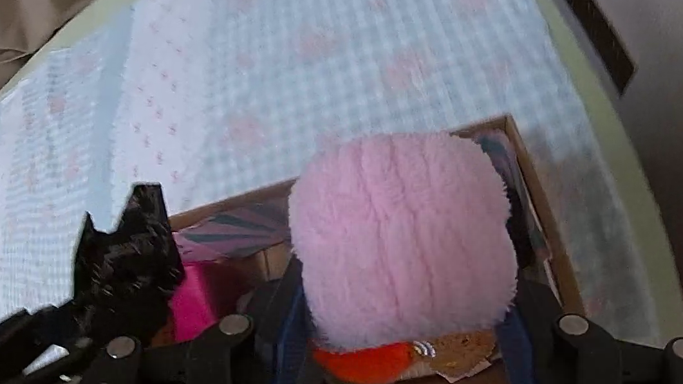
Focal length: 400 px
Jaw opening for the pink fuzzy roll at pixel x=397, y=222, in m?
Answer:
about 0.050 metres
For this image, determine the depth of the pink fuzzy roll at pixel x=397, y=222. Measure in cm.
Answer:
about 8.5 centimetres
